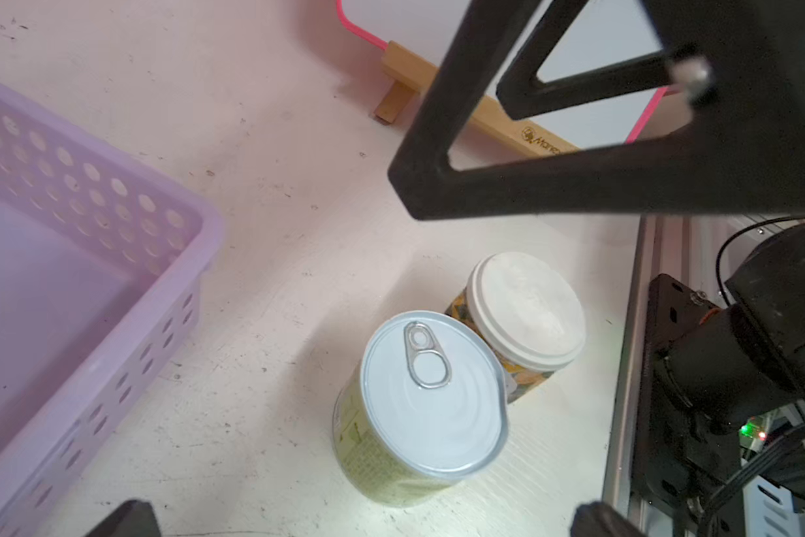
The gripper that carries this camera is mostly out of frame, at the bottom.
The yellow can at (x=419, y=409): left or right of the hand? Right
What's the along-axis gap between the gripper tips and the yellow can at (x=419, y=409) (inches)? 3 in
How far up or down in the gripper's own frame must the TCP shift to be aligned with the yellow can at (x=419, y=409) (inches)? Down: 2 in
